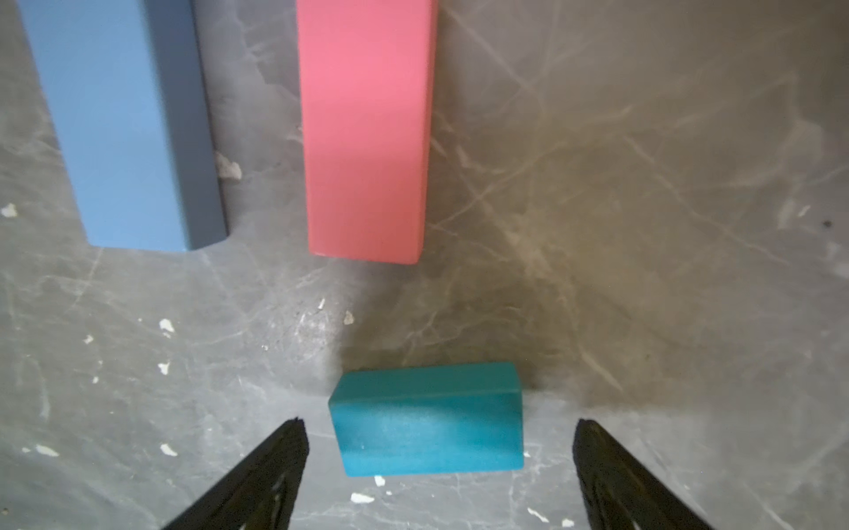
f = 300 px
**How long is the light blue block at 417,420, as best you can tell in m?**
0.058 metres

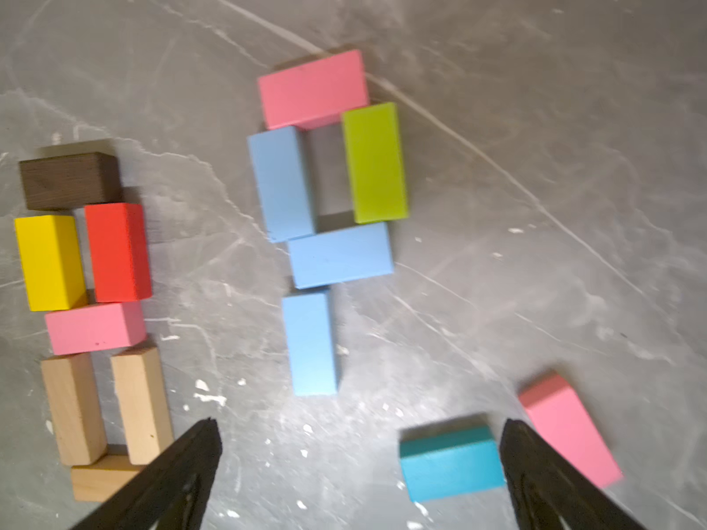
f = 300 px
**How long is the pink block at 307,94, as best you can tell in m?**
0.060 metres

